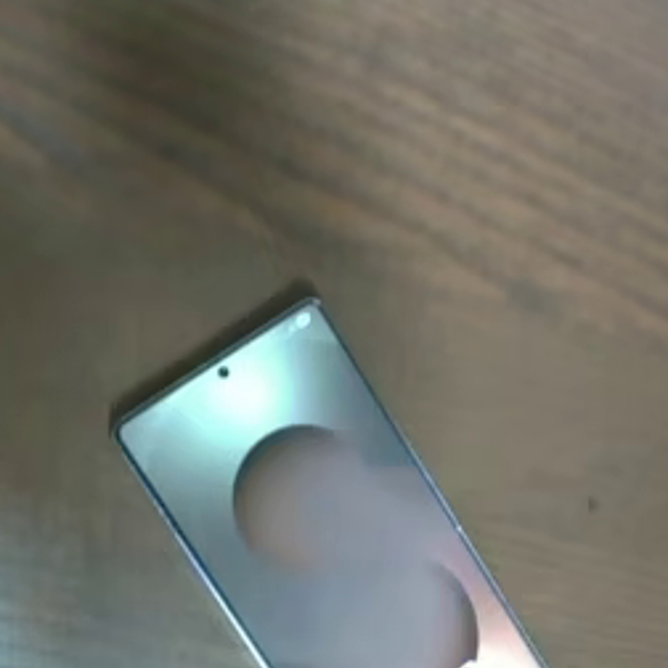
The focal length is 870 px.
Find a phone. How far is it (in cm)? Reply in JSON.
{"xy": [343, 573], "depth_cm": 26.6}
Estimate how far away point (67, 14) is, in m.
0.266
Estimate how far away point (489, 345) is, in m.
0.298
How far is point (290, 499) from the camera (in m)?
0.264
